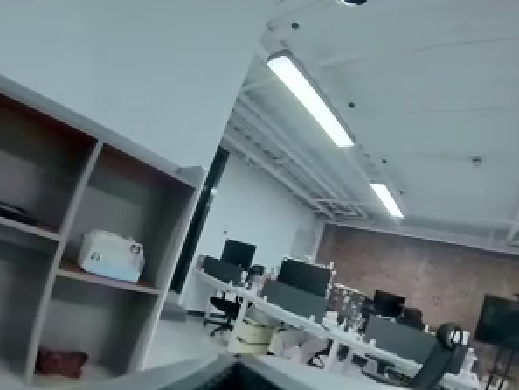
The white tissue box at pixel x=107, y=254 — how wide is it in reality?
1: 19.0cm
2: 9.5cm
2
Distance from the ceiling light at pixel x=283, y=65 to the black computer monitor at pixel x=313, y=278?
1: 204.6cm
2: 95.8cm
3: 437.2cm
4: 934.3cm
1
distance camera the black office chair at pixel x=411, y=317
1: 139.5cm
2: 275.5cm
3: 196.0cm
2
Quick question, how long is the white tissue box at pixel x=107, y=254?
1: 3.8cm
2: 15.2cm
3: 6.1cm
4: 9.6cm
2
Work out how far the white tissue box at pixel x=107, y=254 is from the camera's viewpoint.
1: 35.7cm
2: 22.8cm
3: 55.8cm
3
